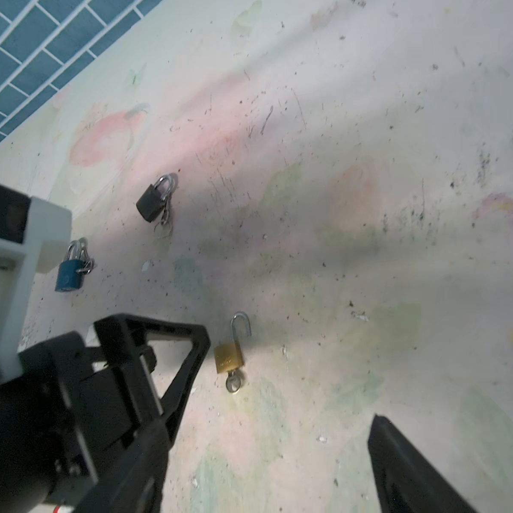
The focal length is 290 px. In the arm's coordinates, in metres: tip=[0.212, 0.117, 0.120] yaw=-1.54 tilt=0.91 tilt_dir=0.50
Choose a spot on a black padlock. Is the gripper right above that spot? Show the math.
Black padlock: pixel (153, 201)
Where the gripper would land: (348, 400)
Offset right in the image ≈ -0.190 m
Offset up in the image ≈ 0.181 m
Image right, in the arm's axes = (cos(yaw), sin(yaw)) = (cos(-1.54), sin(-1.54)) = (0.031, -1.000)
Image up, in the arm's axes = (-sin(yaw), cos(yaw)) = (1.000, 0.031)
Move = offset right × image right + offset up × image up = -0.190 × (0.031, -1.000) + 0.181 × (1.000, 0.031) = (0.175, 0.196) m
Target = tip + move = (0.212, 0.117) + (0.175, 0.196) = (0.387, 0.313) m
Length of the move = √(0.175² + 0.196²) = 0.263 m
Lined up (within 0.02 m)? 0.263 ≥ 0.02, so no
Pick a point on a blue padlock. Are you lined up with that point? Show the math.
Blue padlock: pixel (76, 266)
Where the gripper would land: (348, 400)
Offset right in the image ≈ -0.319 m
Offset up in the image ≈ 0.134 m
Image right, in the arm's axes = (cos(yaw), sin(yaw)) = (cos(-1.54), sin(-1.54)) = (0.031, -1.000)
Image up, in the arm's axes = (-sin(yaw), cos(yaw)) = (1.000, 0.031)
Move = offset right × image right + offset up × image up = -0.319 × (0.031, -1.000) + 0.134 × (1.000, 0.031) = (0.124, 0.323) m
Target = tip + move = (0.212, 0.117) + (0.124, 0.323) = (0.336, 0.440) m
Length of the move = √(0.124² + 0.323²) = 0.346 m
Lined up (within 0.02 m)? 0.346 ≥ 0.02, so no
